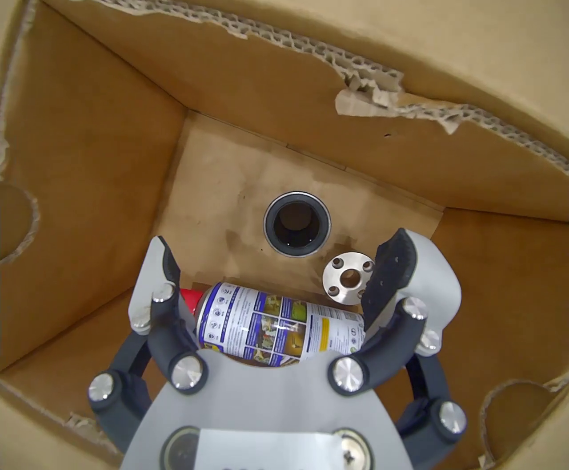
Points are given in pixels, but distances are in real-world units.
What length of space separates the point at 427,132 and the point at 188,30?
0.11 metres

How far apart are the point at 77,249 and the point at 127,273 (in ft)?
0.28

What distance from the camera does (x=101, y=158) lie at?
0.475ft

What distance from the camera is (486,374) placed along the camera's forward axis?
0.388 feet

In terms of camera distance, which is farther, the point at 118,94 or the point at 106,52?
the point at 118,94

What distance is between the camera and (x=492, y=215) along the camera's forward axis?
0.523ft

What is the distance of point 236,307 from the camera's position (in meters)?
0.19

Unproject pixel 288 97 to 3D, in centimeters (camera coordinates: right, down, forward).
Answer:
(0.4, -6.8, 10.8)

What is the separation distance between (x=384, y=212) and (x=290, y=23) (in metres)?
0.20

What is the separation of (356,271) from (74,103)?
24.9cm

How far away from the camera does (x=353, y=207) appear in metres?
0.22

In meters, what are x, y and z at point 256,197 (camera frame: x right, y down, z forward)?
(-0.026, -0.033, 0.231)

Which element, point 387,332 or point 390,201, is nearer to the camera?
point 387,332

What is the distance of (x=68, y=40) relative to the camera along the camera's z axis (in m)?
0.09

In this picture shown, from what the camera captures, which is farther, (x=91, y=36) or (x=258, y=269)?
(x=258, y=269)

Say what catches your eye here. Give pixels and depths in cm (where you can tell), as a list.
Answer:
- small metal flange (346, 278): 21.4 cm
- spray can (281, 327): 18.8 cm
- black ring (297, 224)

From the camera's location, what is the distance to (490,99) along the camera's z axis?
61 millimetres

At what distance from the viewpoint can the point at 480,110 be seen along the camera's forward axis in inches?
2.58
